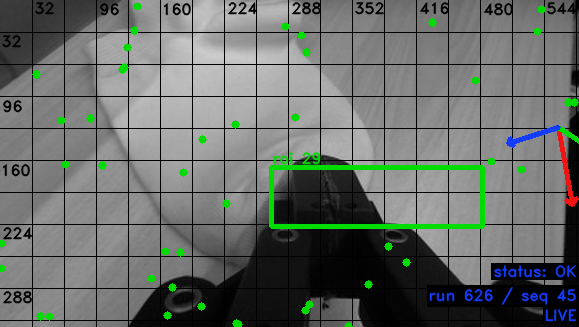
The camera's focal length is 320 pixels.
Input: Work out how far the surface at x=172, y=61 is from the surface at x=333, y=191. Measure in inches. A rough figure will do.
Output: Approximately 4 inches.
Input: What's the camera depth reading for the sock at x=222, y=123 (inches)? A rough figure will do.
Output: Approximately 5 inches.
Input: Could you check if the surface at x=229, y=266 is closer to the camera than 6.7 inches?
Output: Yes.
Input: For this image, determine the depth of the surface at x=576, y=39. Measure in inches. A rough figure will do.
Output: Approximately 51 inches.
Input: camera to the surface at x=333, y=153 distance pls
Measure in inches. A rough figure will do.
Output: Approximately 4 inches.
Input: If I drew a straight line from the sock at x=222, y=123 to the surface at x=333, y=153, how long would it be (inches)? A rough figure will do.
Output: Approximately 2 inches.
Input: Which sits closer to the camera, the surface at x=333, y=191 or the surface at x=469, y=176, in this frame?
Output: The surface at x=333, y=191.
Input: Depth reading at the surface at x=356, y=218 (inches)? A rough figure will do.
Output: Approximately 3 inches.
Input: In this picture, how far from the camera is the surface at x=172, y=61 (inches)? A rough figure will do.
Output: Approximately 5 inches.
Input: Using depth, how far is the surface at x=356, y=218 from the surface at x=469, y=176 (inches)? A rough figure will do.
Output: Approximately 3 inches.
